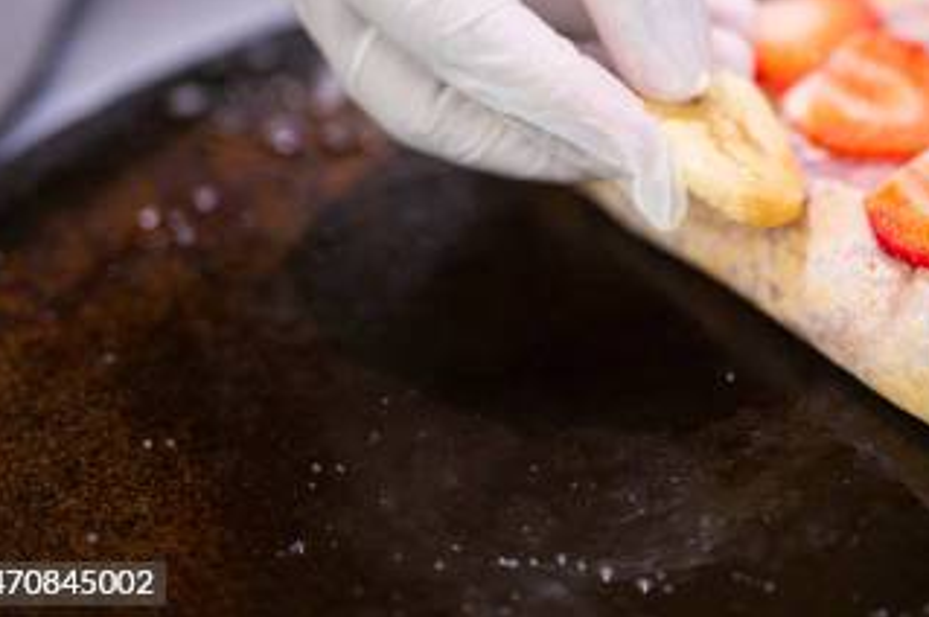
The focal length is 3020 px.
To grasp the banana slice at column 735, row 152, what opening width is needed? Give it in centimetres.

3.4

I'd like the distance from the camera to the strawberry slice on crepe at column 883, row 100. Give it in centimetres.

69.1

